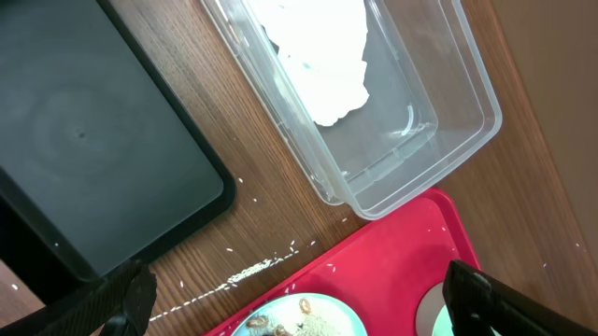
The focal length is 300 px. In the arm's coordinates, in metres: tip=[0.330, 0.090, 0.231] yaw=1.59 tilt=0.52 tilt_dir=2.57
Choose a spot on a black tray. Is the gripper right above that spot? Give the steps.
Black tray: pixel (84, 140)
Spot straight below the gripper: (230, 192)
Gap right in the image: about -0.137 m
Gap up in the image: about 0.053 m
Image right, in the arm's axes = (cos(yaw), sin(yaw)) = (cos(1.59), sin(1.59)) = (-0.019, 1.000)
Image up, in the arm's axes = (-sin(yaw), cos(yaw)) = (-1.000, -0.019)
Move = gap right * image right + gap up * image up = -0.137 * (-0.019, 1.000) + 0.053 * (-1.000, -0.019) = (-0.050, -0.138) m
Target = tip + move = (0.330, 0.090) + (-0.050, -0.138) = (0.280, -0.048) m
Distance to move = sqrt((-0.050)^2 + (-0.138)^2) = 0.147 m
Lined up (within 0.02 m)? 0.147 >= 0.02, so no
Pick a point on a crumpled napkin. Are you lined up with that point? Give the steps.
Crumpled napkin: pixel (321, 56)
Spot straight below the gripper: (230, 192)
Gap right in the image: about 0.090 m
Gap up in the image: about 0.144 m
Image right, in the arm's axes = (cos(yaw), sin(yaw)) = (cos(1.59), sin(1.59)) = (-0.019, 1.000)
Image up, in the arm's axes = (-sin(yaw), cos(yaw)) = (-1.000, -0.019)
Move = gap right * image right + gap up * image up = 0.090 * (-0.019, 1.000) + 0.144 * (-1.000, -0.019) = (-0.146, 0.087) m
Target = tip + move = (0.330, 0.090) + (-0.146, 0.087) = (0.184, 0.177) m
Distance to move = sqrt((-0.146)^2 + 0.087^2) = 0.170 m
Lined up (within 0.02 m)? 0.170 >= 0.02, so no
